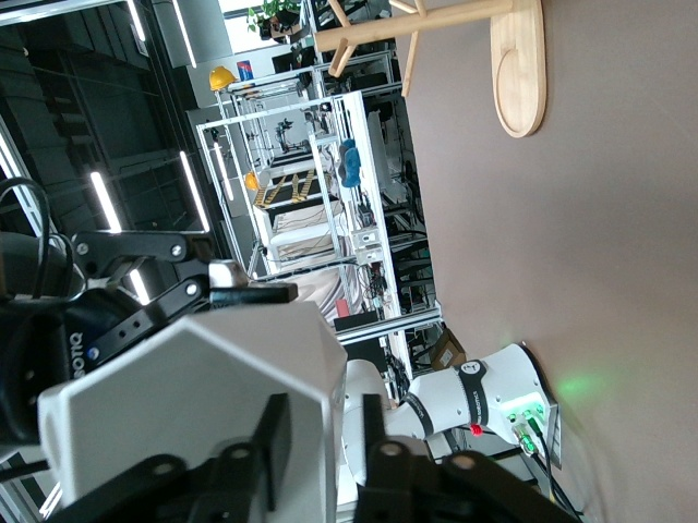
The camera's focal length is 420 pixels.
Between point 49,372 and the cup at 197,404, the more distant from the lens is point 49,372.
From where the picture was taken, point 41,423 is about 16.7 centimeters away.
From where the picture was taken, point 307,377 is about 15.6 centimeters away.
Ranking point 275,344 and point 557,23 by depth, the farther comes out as point 557,23.
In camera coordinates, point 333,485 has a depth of 15.4 centimeters.
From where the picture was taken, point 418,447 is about 13.8 centimeters away.
